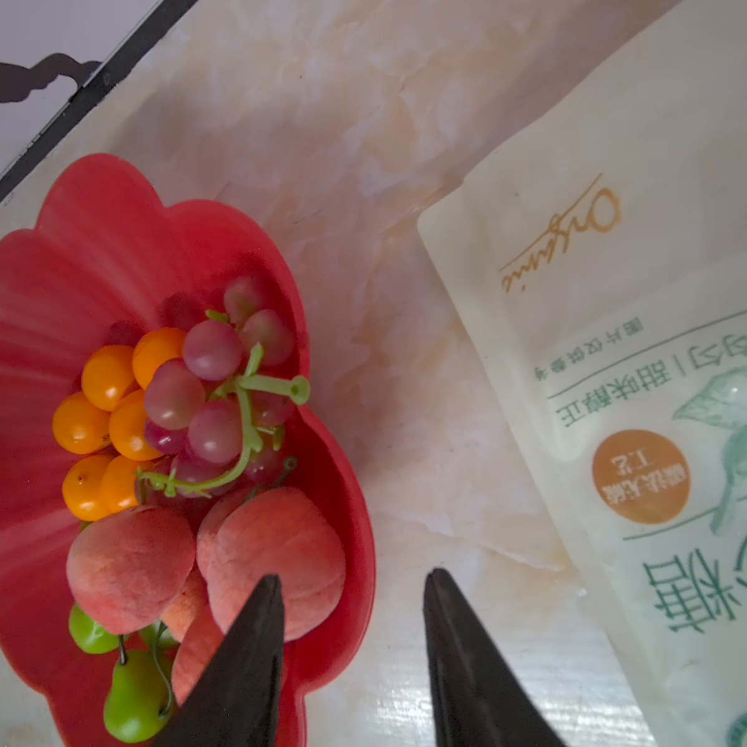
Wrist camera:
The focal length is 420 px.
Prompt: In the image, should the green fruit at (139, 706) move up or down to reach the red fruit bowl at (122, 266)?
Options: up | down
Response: up

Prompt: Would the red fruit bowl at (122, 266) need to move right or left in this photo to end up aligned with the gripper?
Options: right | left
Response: right

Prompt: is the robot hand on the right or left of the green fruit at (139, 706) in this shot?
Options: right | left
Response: right

